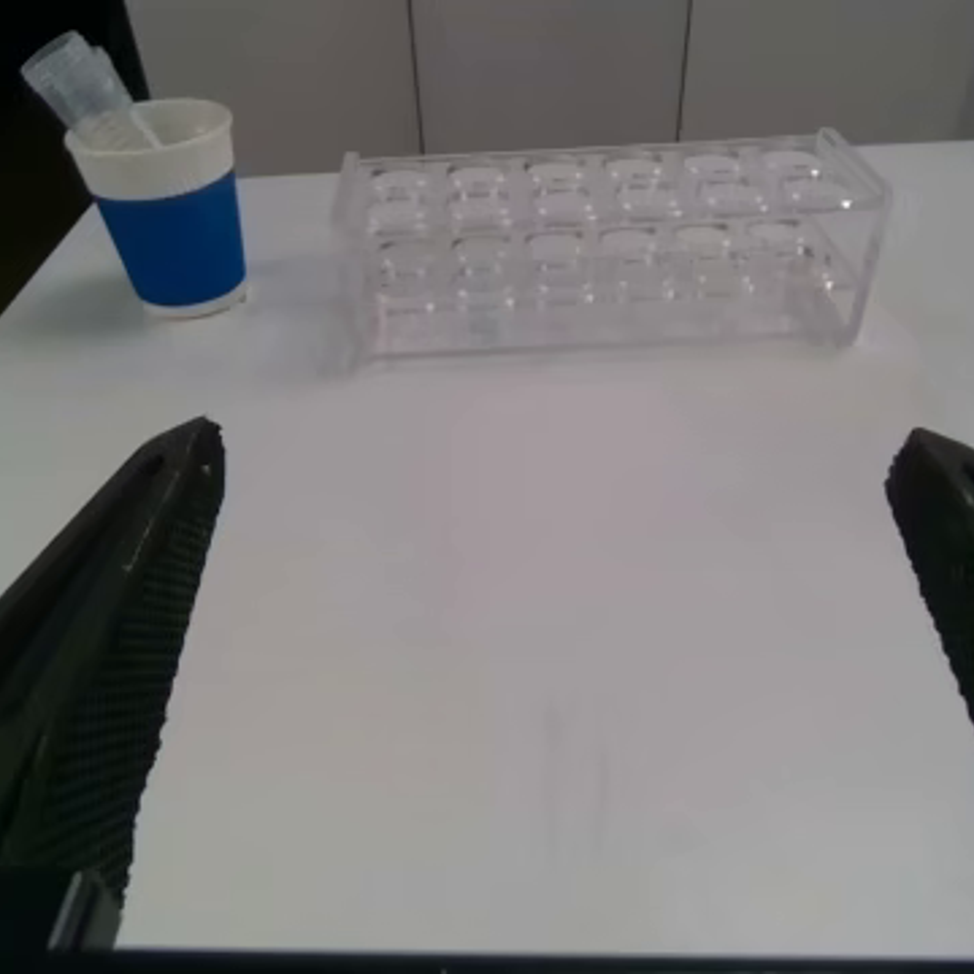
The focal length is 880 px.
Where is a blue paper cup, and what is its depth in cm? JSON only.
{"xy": [160, 188], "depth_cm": 40.7}
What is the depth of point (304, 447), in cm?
37.1
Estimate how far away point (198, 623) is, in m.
0.299
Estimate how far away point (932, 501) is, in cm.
11.0
